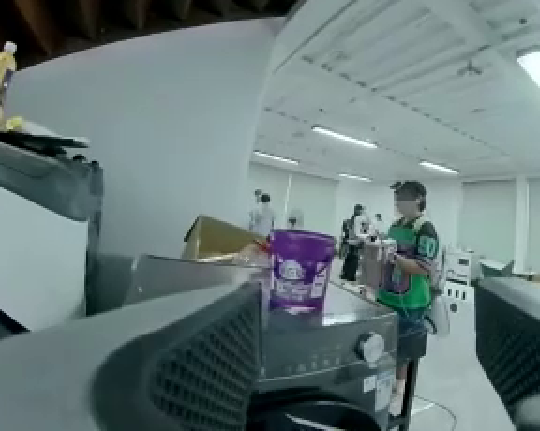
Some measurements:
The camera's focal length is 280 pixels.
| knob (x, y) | x=370, y=343 |
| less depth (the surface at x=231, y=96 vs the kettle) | Not in frame. |
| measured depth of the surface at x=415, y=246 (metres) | 1.7 |
